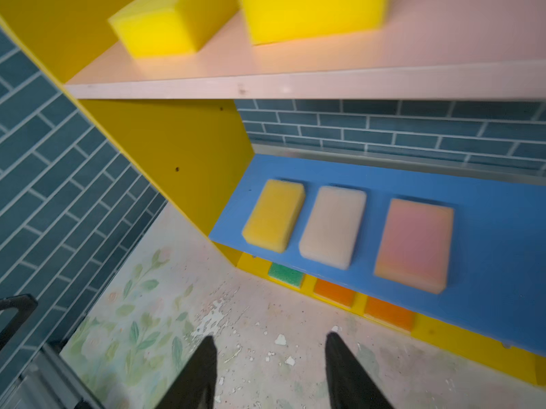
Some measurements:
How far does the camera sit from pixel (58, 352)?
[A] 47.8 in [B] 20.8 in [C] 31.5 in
B
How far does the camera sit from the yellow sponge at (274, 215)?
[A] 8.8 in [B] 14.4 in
B
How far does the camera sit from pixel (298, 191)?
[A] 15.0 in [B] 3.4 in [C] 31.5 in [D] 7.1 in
A
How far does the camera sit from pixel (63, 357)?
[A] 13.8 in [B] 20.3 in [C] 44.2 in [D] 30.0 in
B
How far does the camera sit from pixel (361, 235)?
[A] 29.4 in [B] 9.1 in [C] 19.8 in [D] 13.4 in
D
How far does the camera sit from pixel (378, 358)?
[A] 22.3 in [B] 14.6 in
B
